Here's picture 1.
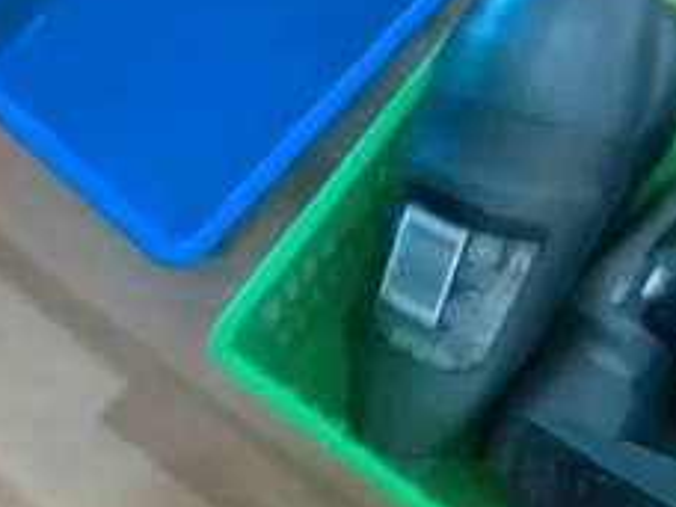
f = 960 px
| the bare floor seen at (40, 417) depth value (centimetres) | 26.0 |
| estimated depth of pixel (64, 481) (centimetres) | 25.6 |
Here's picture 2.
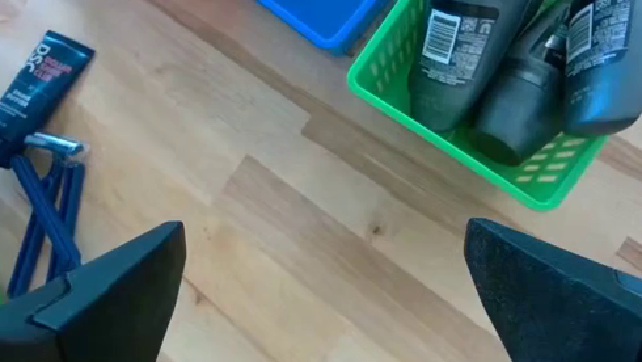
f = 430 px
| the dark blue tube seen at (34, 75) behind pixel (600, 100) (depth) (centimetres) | 11.3 |
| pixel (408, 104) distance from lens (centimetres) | 26.1 |
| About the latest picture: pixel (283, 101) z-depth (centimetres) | 27.3 |
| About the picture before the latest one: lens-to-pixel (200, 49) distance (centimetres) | 28.9 |
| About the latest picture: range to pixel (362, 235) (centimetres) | 25.9 |
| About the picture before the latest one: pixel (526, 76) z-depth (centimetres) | 20.5 |
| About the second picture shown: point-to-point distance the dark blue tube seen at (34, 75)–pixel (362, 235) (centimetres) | 25.2 |
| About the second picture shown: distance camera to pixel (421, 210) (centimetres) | 25.6 |
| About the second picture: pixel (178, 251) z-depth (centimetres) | 10.0 |
